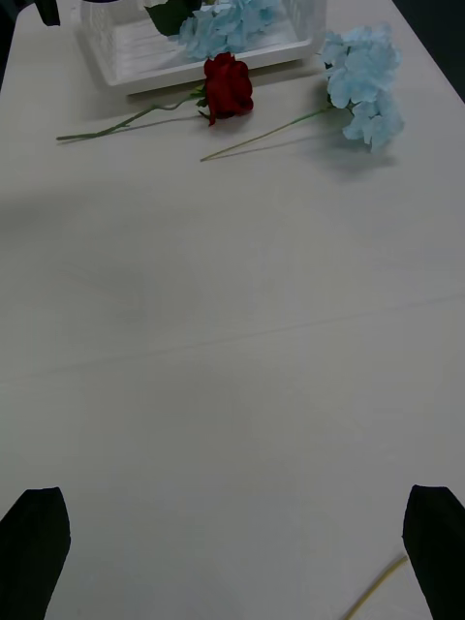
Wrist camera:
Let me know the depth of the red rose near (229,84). About 0.534 metres.
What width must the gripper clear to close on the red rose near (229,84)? Best guess: 0.068 metres.
